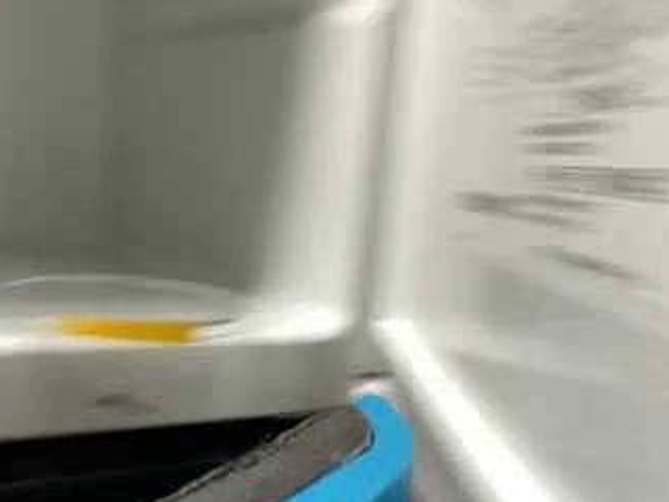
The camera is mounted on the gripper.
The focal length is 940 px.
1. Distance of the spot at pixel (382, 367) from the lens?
roughly 0.379 m
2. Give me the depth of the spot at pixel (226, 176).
roughly 0.458 m
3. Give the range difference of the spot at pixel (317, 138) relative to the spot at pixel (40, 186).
roughly -0.163 m
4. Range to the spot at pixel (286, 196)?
roughly 0.413 m
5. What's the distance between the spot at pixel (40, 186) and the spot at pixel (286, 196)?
roughly 0.214 m
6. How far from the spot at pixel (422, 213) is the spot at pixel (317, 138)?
roughly 0.082 m
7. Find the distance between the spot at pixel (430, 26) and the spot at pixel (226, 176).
roughly 0.161 m
